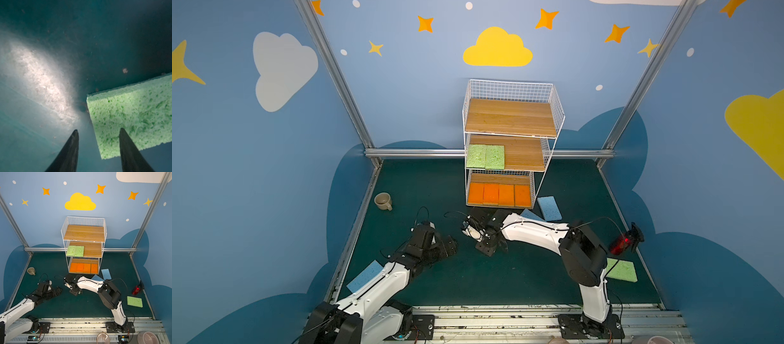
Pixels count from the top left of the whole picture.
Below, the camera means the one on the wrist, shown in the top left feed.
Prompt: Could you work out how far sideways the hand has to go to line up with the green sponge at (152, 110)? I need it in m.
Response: 0.058 m right

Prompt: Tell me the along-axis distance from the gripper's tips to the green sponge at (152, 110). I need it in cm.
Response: 1.3 cm

